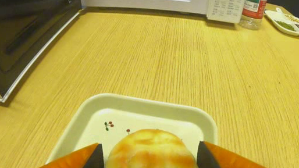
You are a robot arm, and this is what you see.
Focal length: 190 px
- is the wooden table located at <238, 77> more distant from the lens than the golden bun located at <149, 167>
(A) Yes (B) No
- A
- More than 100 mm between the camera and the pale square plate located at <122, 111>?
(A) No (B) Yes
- B
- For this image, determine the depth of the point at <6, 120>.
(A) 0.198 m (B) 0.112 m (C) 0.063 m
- A
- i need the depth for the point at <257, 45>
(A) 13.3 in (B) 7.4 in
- A
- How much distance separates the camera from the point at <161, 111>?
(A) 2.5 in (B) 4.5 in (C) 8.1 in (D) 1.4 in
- C
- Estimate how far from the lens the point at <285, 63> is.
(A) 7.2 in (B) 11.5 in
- B
